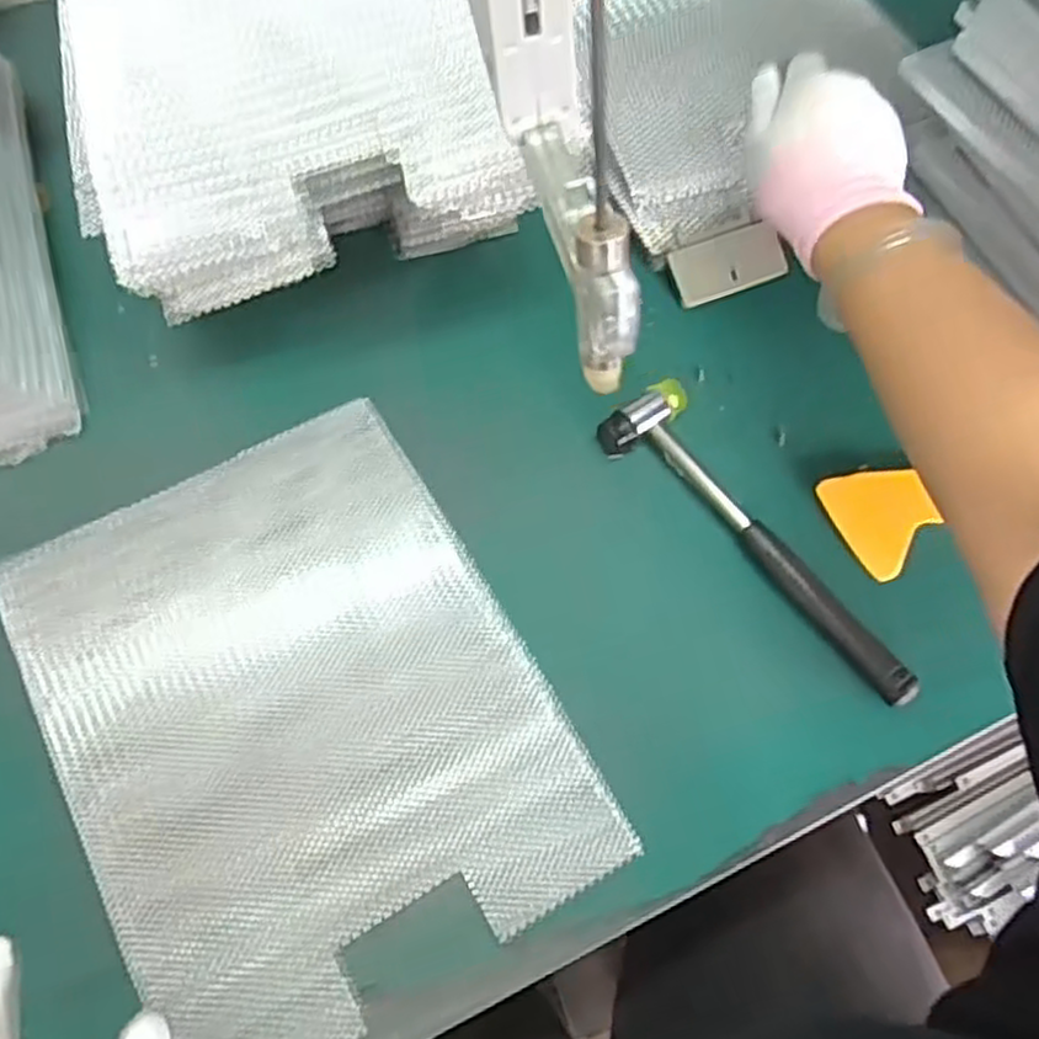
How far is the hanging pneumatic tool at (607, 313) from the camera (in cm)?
21.6
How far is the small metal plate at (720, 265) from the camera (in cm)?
63.8
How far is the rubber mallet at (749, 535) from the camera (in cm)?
54.7
